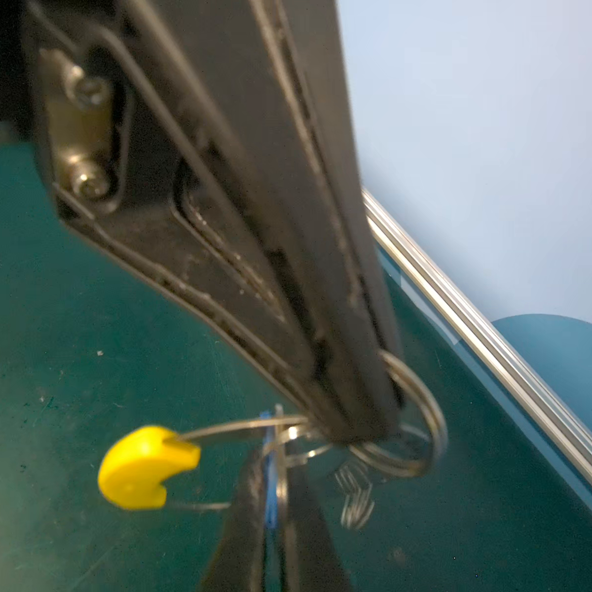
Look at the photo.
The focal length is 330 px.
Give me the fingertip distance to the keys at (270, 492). 1.8 centimeters
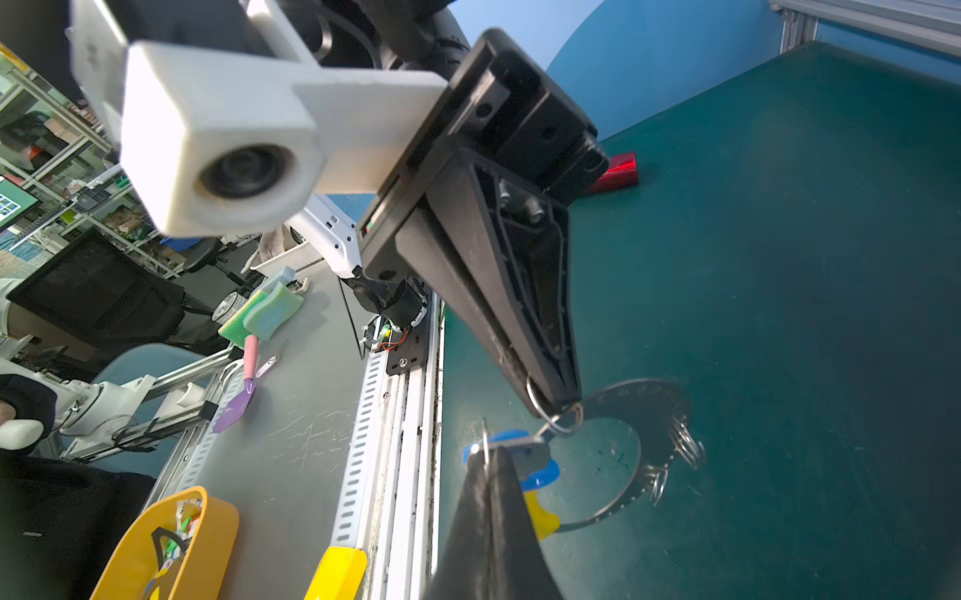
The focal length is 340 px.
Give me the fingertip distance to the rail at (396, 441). 40.4 centimeters
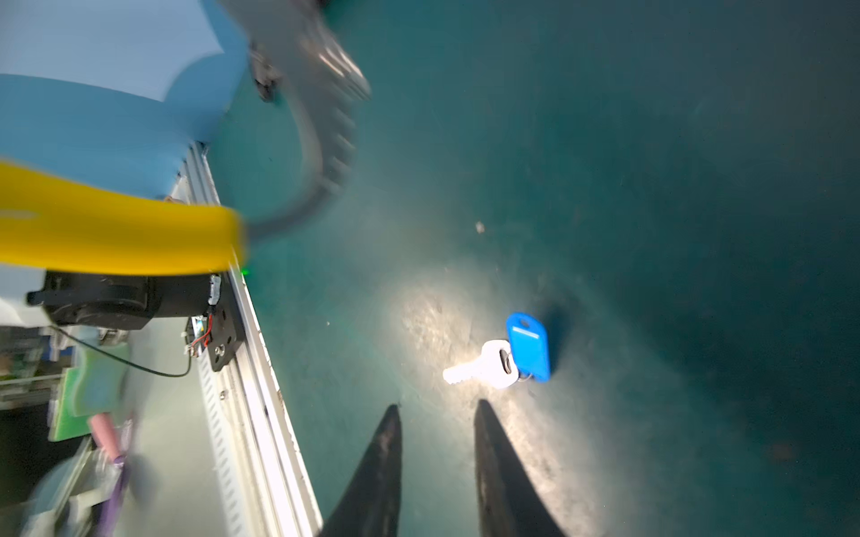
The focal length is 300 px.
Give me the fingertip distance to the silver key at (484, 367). 11.0 centimeters
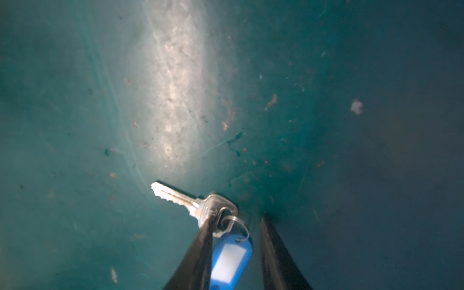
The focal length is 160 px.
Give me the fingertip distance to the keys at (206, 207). 1.8 centimeters
